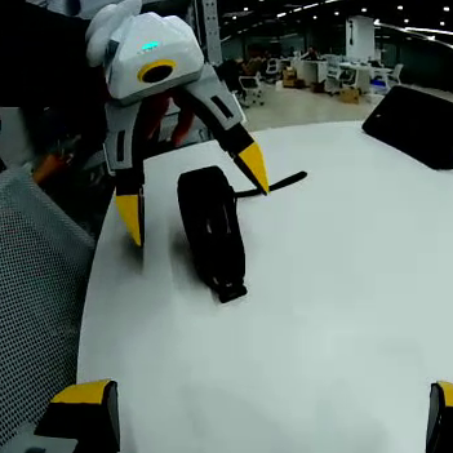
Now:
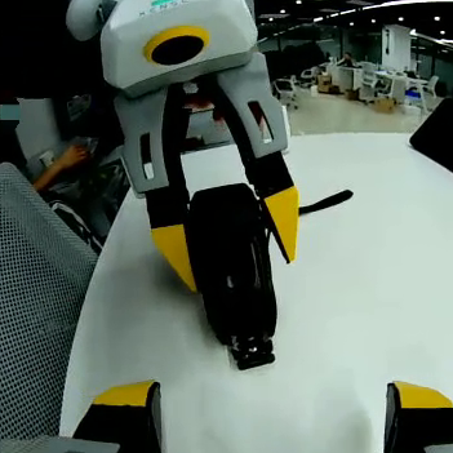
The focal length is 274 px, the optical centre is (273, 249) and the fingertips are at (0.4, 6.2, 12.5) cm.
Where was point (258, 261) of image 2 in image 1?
[229, 218]
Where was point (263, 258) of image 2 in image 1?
[233, 217]
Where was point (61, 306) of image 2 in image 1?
[67, 291]
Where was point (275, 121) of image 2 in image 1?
[233, 107]
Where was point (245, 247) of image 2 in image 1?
[219, 208]
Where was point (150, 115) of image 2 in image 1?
[127, 117]
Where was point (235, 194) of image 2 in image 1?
[209, 172]
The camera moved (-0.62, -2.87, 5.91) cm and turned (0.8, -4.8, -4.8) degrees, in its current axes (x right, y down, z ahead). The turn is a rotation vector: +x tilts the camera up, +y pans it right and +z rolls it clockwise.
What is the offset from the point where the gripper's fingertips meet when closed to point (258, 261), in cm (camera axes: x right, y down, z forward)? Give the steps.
Same point in image 1: (229, 218)
Lens distortion: small
With the camera's turn undone = (229, 218) rotated by (-0.8, 4.8, 4.8) degrees = (255, 220)
Parallax in y = 220 − 261 = -41 px
Pixels from centre = 220 − 249 = -29 px
Depth = (focal length × move down − pixels from centre × move ahead) ÷ parallax = (274 × (-2.87) − (-29) × 5.91) ÷ (-41) = (-786.38 − (-171.39)) ÷ (-41) = -614.99 ÷ (-41) = 15.0 cm
Right of the camera = (x − centre x) × depth ÷ focal length = (258 − 273) × 15.0 ÷ 274 = -0.8 cm
Down from the camera = (y − centre y) × depth ÷ focal length = (261 − 249) × 15.0 ÷ 274 = 0.7 cm
Offset = (right, down, depth) − fingertips = (-0.8, 0.7, 15.0) − (0.4, 6.2, 12.5) = (-1.2, -5.5, 2.5) cm
If I closed now, would that point be between the fingertips? no
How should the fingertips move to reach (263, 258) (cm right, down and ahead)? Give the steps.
Same point in image 1: (233, 217)
Lens distortion: small
With the camera's turn undone = (233, 217) rotated by (-0.8, 4.8, 4.8) degrees = (259, 219)
Parallax in y = 219 − 258 = -39 px
Pixels from centre = 219 − 249 = -30 px
Depth = (focal length × move down − pixels from centre × move ahead) ÷ parallax = (274 × (-2.87) − (-30) × 5.91) ÷ (-39) = (-786.38 − (-177.3)) ÷ (-39) = -609.08 ÷ (-39) = 15.6 cm
Right of the camera = (x − centre x) × depth ÷ focal length = (263 − 273) × 15.6 ÷ 274 = -0.6 cm
Down from the camera = (y − centre y) × depth ÷ focal length = (258 − 249) × 15.6 ÷ 274 = 0.5 cm
Offset = (right, down, depth) − fingertips = (-0.6, 0.5, 15.6) − (0.4, 6.2, 12.5) = (-1.0, -5.7, 3.1) cm
If I closed now, would that point be between the fingertips? no
